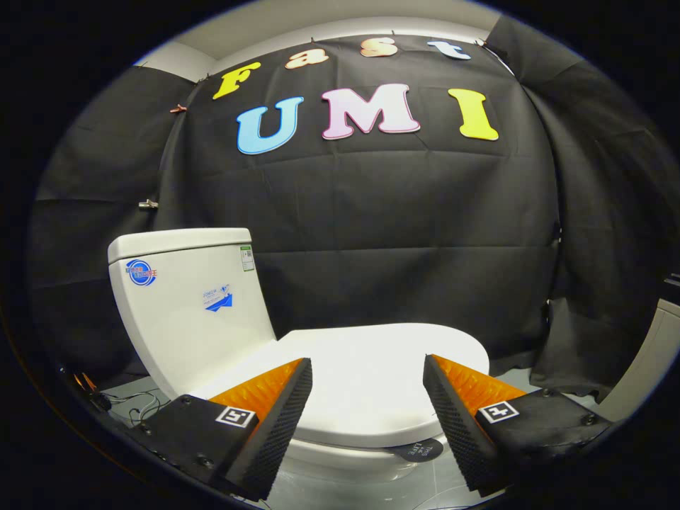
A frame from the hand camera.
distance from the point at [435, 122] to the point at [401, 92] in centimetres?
21.4
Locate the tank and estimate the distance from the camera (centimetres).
[191, 312], 33.7 cm
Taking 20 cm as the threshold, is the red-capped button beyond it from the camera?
not in frame
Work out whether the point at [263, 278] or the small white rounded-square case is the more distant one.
no small white rounded-square case visible
